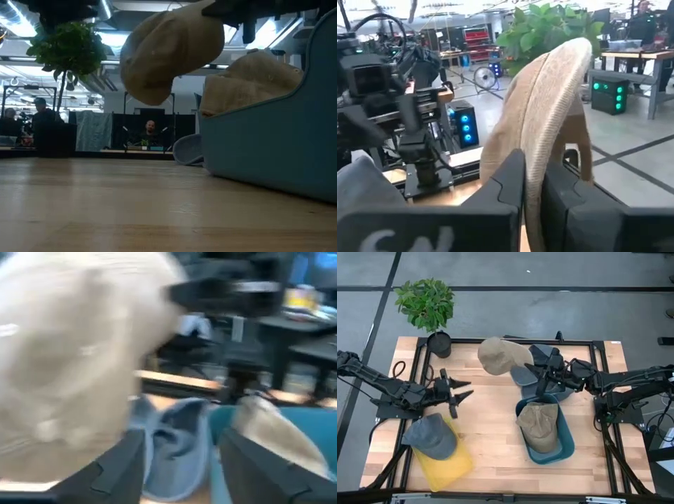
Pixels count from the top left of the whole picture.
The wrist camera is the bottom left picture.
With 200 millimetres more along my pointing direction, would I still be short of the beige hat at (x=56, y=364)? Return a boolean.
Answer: false
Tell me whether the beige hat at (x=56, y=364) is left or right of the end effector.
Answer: Aligning the TCP with the beige hat at (x=56, y=364) requires a shift to the left.
